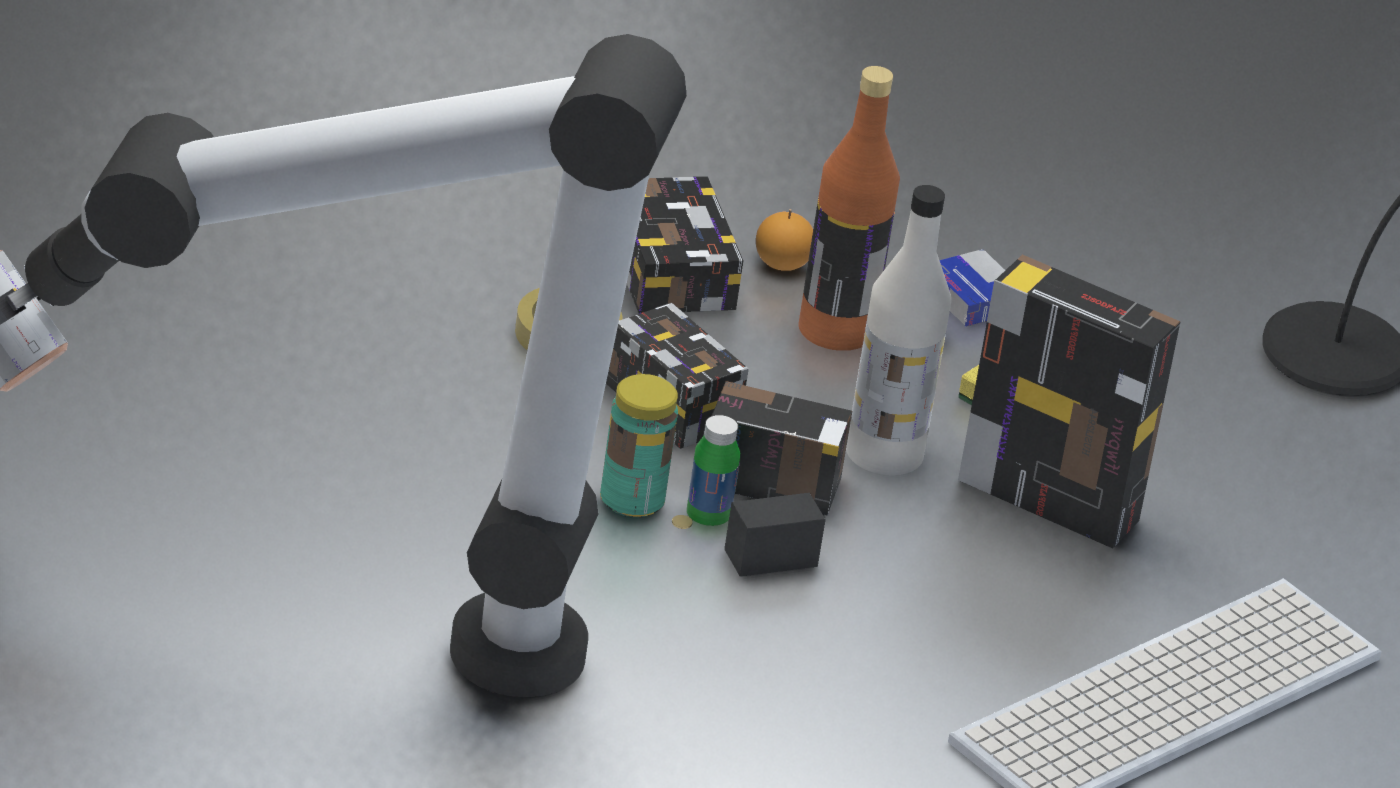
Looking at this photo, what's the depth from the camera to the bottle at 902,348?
Somewhere near 5.20 m.
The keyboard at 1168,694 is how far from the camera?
The camera is 5.03 m from the keyboard at 1168,694.
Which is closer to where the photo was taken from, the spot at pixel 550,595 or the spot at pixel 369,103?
Pretty sure it's the spot at pixel 550,595.
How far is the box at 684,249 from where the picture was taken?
It's roughly 5.45 m from the lens.
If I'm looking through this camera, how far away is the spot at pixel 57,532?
I'd estimate 5.06 m.
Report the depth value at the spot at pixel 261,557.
Its depth is about 5.07 m.
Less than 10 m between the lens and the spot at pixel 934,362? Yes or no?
yes
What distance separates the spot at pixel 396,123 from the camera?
Depth: 4.64 m.
